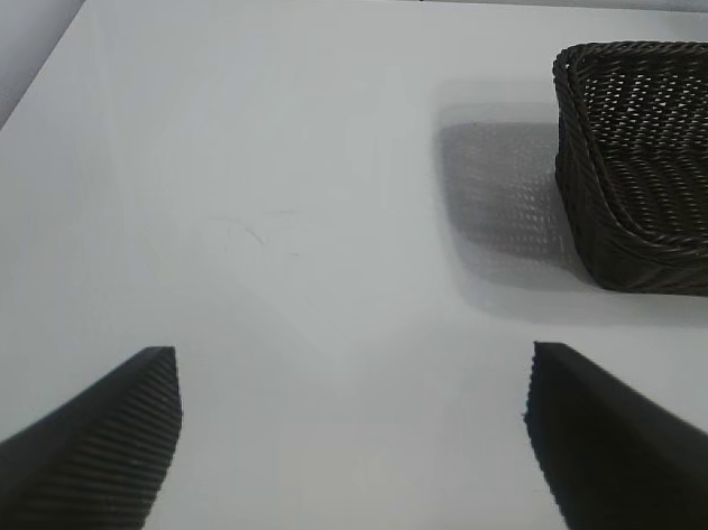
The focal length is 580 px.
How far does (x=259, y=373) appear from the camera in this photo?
377 millimetres

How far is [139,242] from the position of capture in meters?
0.437

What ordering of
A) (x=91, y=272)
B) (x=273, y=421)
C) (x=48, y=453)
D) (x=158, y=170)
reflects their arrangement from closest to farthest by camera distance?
(x=48, y=453)
(x=273, y=421)
(x=91, y=272)
(x=158, y=170)

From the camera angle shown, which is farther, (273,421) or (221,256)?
(221,256)

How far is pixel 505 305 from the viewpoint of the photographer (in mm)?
413

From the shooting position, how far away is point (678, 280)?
38.9 centimetres

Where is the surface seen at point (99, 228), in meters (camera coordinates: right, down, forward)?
(-0.193, -0.028, 0.444)

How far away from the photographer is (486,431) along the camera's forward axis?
35.8 centimetres

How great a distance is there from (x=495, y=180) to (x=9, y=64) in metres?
0.472

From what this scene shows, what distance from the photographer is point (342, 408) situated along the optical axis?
36.4cm

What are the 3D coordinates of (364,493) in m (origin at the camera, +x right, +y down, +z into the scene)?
(0.006, 0.130, 0.334)

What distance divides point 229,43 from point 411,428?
437mm

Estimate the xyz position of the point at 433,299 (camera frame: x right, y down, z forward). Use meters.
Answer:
(0.057, 0.025, 0.415)

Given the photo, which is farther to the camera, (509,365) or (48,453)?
(509,365)

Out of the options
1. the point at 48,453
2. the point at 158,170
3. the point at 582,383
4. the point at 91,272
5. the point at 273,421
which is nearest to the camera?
the point at 48,453

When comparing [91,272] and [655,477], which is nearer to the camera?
[655,477]

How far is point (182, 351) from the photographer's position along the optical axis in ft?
1.260

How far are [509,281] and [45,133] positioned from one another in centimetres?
41.0

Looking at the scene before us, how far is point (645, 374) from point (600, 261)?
7.9 cm

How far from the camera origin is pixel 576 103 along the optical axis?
0.406 meters

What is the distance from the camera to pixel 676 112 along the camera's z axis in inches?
18.64

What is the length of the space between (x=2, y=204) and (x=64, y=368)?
0.164 meters

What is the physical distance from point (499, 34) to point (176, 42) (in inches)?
13.37
